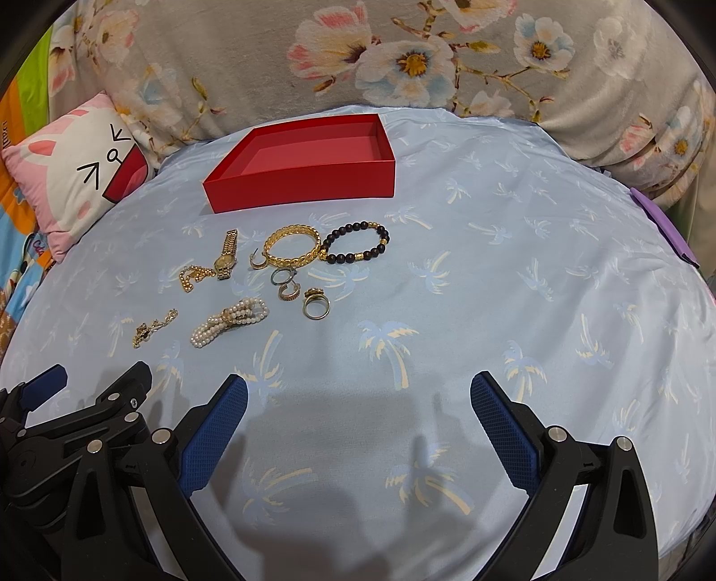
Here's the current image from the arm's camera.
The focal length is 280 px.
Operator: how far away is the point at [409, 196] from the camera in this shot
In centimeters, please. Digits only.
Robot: 32.1
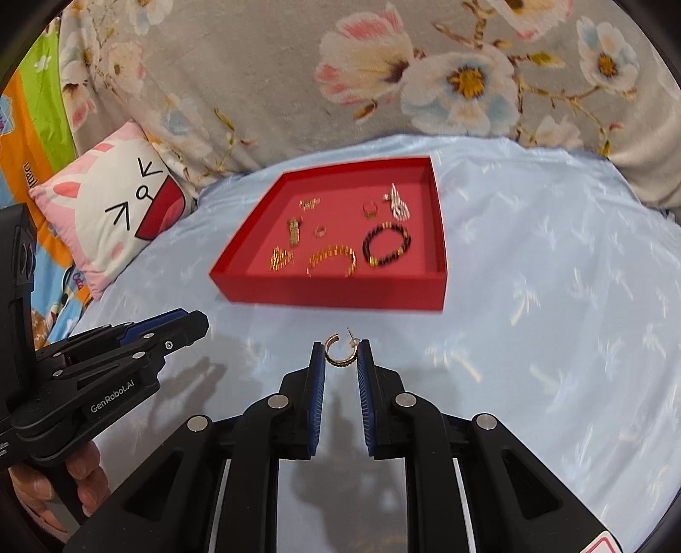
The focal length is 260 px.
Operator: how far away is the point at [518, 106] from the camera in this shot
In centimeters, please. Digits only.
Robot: 31.2
